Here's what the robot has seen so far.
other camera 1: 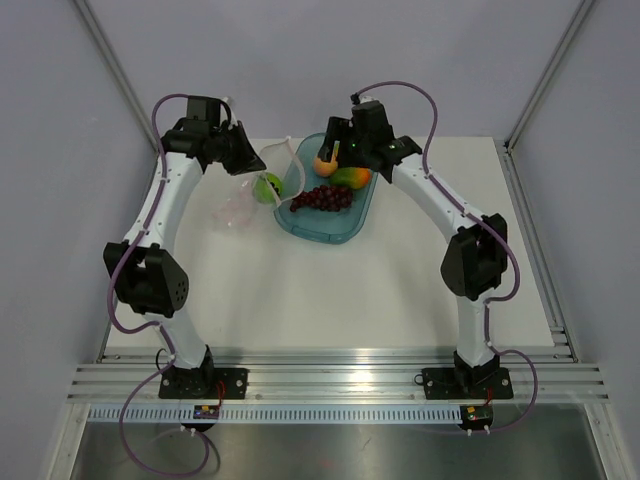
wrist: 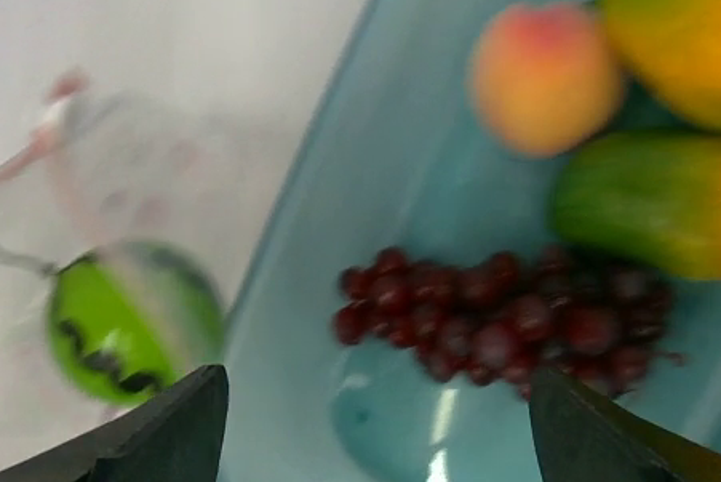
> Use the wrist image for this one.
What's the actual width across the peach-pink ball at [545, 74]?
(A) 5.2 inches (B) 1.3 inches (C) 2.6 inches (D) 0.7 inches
C
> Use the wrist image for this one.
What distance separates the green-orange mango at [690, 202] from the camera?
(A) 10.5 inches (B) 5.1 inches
A
